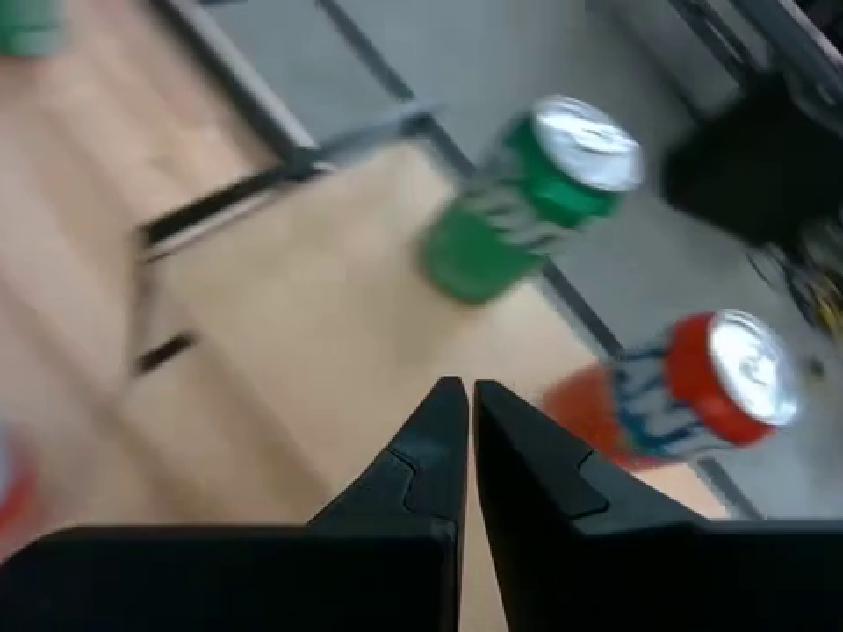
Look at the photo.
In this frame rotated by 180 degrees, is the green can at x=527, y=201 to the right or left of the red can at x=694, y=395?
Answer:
right
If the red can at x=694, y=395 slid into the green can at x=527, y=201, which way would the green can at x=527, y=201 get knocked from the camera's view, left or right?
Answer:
left
